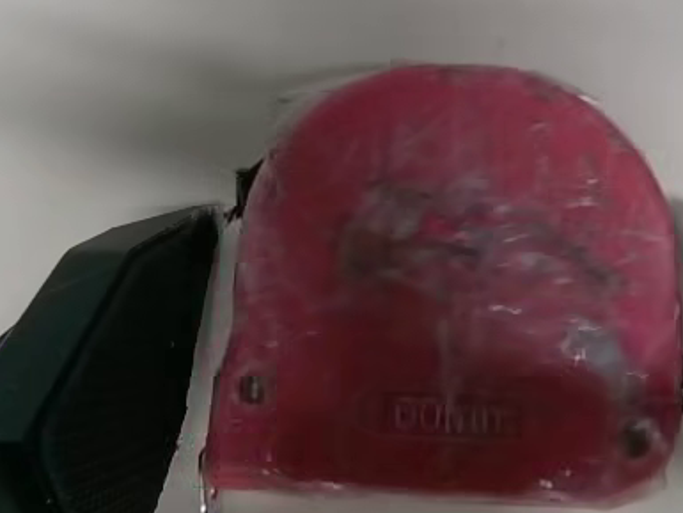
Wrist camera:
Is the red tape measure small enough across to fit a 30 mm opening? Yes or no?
No.
